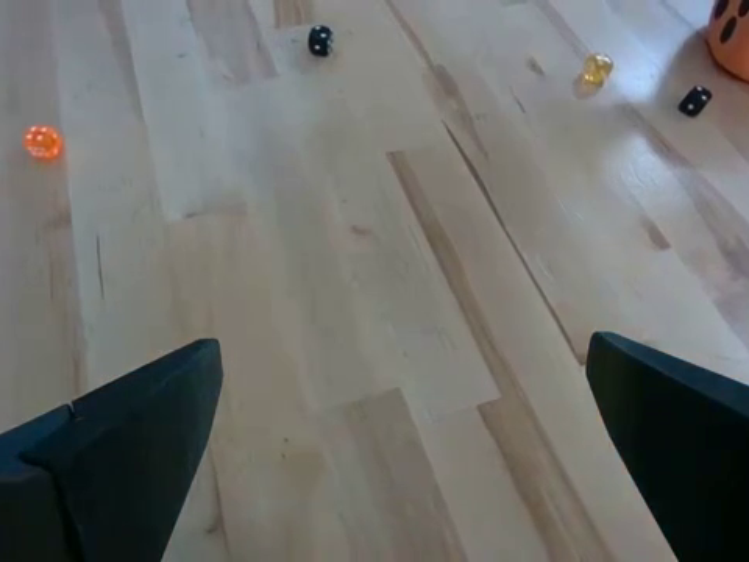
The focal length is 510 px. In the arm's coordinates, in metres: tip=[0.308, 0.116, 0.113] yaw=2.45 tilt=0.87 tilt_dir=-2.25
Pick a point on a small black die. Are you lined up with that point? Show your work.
Small black die: at (695, 100)
Spot straight below the gripper: (394, 464)
Gap right in the picture ≈ 0.201 m
Gap up in the picture ≈ 0.226 m
Picture right, in the arm's axes = (cos(yaw), sin(yaw)) = (cos(2.45), sin(2.45)) = (-0.770, 0.638)
Picture up, in the arm's axes = (-sin(yaw), cos(yaw)) = (-0.638, -0.770)
Move = gap right × picture right + gap up × picture up = 0.201 × (-0.770, 0.638) + 0.226 × (-0.638, -0.770) = (-0.299, -0.046) m
Goal = tip + move = (0.308, 0.116) + (-0.299, -0.046) = (0.009, 0.070) m
Distance to move = √((-0.299)² + (-0.046)²) = 0.303 m
Lined up (within 0.02 m)? 0.303 ≥ 0.02, so no
